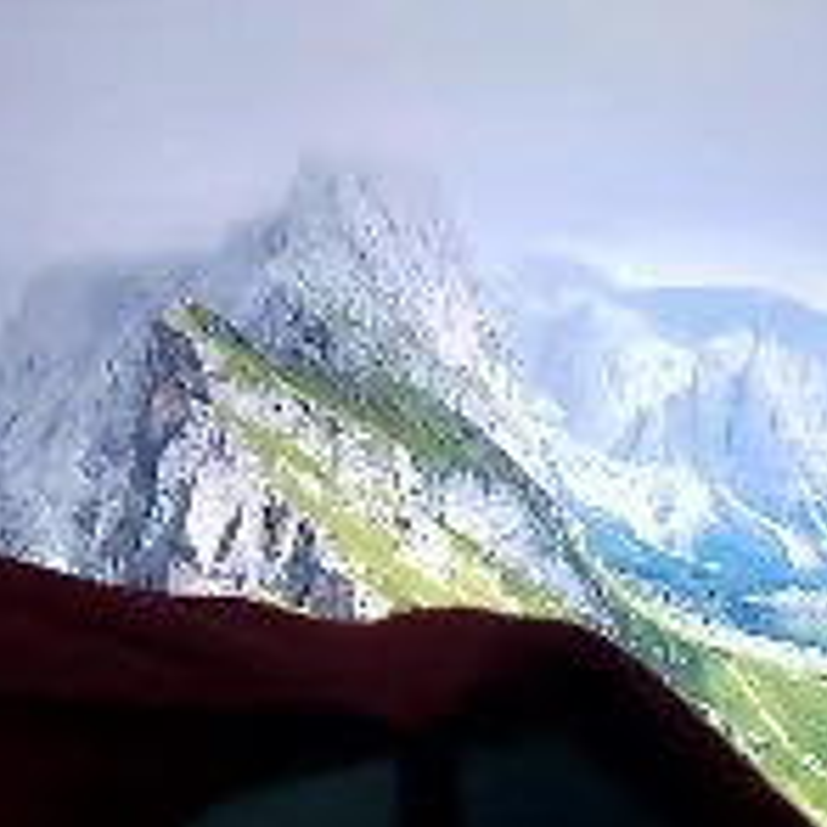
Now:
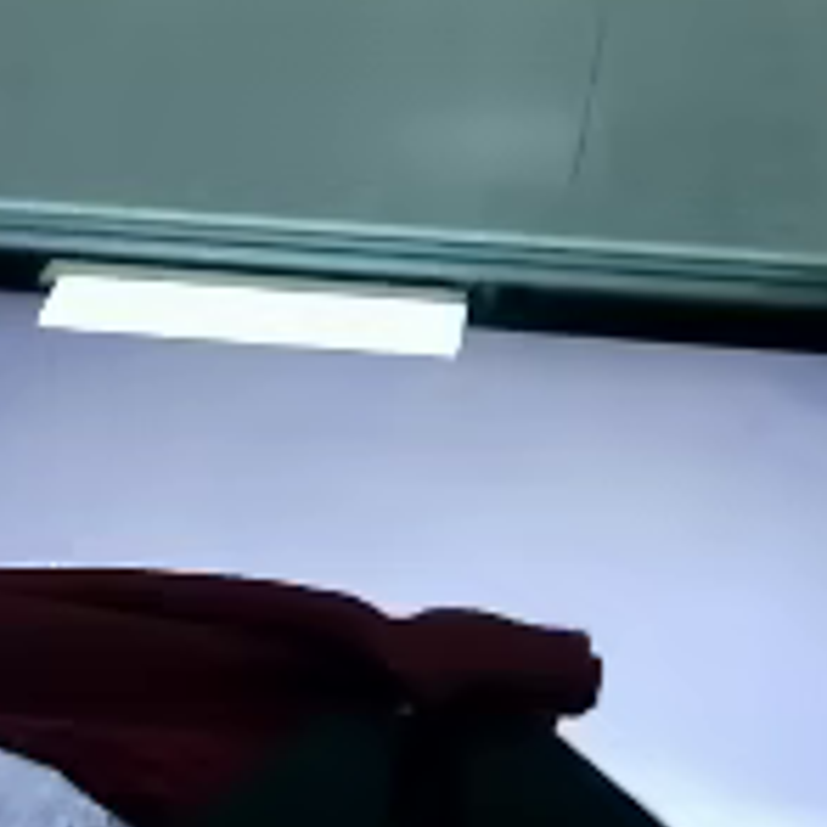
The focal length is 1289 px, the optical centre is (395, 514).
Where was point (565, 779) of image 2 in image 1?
on the gripper
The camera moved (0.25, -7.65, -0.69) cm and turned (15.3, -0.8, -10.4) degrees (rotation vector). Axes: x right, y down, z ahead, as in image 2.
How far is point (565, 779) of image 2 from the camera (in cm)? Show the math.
Match in image 1: it moves with the camera, so can't triangulate
Estimated depth ≈ 12.6 cm
